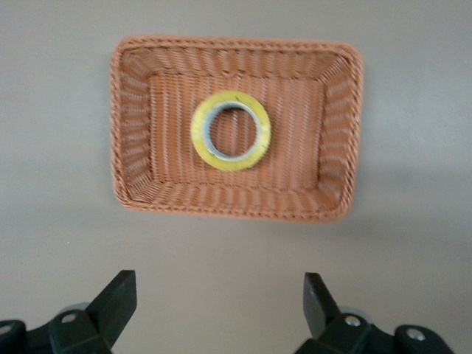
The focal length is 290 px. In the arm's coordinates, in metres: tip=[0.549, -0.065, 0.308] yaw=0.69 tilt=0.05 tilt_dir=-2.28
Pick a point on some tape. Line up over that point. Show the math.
Tape: pixel (210, 107)
Going straight down, the gripper lands at: (240, 205)
Error right in the picture ~ -0.038 m
Error up in the picture ~ 0.142 m
Picture right, in the arm's axes = (cos(yaw), sin(yaw)) = (cos(0.69), sin(0.69)) = (0.771, 0.637)
Picture up, in the arm's axes = (-sin(yaw), cos(yaw)) = (-0.637, 0.771)
Move = error right * picture right + error up * picture up = -0.038 * (0.771, 0.637) + 0.142 * (-0.637, 0.771) = (-0.120, 0.085) m
Target = tip + move = (0.549, -0.065) + (-0.120, 0.085) = (0.429, 0.020) m
Distance to move = sqrt((-0.120)**2 + 0.085**2) = 0.147 m
Lined up already (within 0.02 m)? 0.147 >= 0.02, so no
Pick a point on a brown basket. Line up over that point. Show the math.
Brown basket: pixel (305, 81)
Going straight down, the gripper lands at: (240, 205)
Error right in the picture ~ 0.102 m
Error up in the picture ~ 0.184 m
Picture right, in the arm's axes = (cos(yaw), sin(yaw)) = (cos(0.69), sin(0.69)) = (0.771, 0.637)
Picture up, in the arm's axes = (-sin(yaw), cos(yaw)) = (-0.637, 0.771)
Move = error right * picture right + error up * picture up = 0.102 * (0.771, 0.637) + 0.184 * (-0.637, 0.771) = (-0.039, 0.207) m
Target = tip + move = (0.549, -0.065) + (-0.039, 0.207) = (0.510, 0.142) m
Distance to move = sqrt((-0.039)**2 + 0.207**2) = 0.211 m
Lined up already (within 0.02 m)? 0.211 >= 0.02, so no
